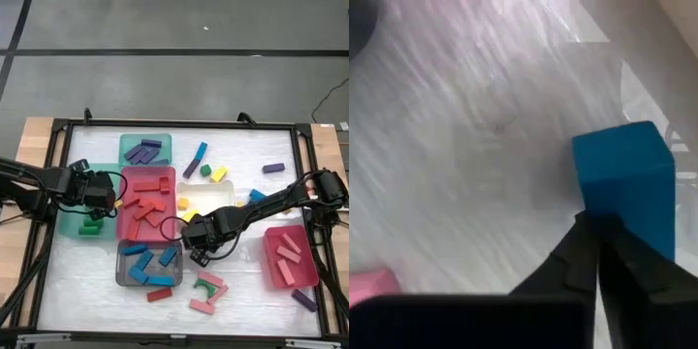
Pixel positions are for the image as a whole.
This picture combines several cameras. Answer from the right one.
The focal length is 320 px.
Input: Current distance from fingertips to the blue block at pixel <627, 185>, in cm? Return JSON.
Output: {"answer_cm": 2.1}
